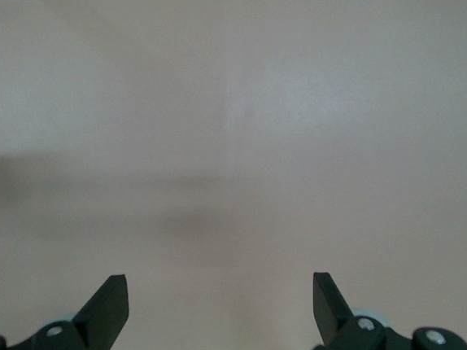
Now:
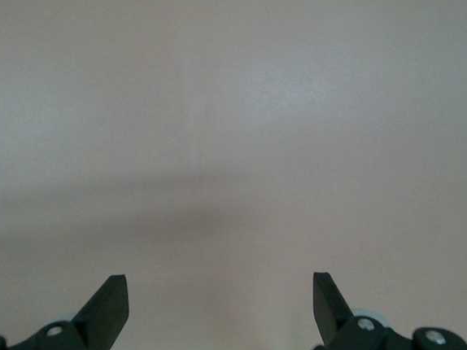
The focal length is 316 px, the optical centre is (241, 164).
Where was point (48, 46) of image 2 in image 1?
[97, 41]
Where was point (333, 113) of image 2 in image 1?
[371, 123]
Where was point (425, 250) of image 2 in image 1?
[453, 265]
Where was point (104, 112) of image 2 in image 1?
[146, 108]
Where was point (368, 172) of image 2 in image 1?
[402, 184]
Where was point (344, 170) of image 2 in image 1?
[378, 180]
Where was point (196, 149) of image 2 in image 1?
[234, 150]
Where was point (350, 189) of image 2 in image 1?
[383, 199]
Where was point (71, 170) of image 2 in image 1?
[108, 163]
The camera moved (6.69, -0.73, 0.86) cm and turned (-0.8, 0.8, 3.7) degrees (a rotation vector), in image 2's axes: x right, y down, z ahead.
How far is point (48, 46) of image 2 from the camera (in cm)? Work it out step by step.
In image 1: (97, 41)
Lens distortion: small
Corrected for the turn = (97, 41) rotated by (0.8, -0.8, -3.7) degrees = (83, 45)
Shift in x = 83 − 48 = 35 px
Pixels from centre = 83 − 241 = -158 px
Depth = (focal length × move right − pixels from centre × move ahead) ÷ shift = (316 × 6.69 − (-158) × 0.86) ÷ 35 = (2114.04 − (-135.88)) ÷ 35 = 2249.92 ÷ 35 = 64.3 cm
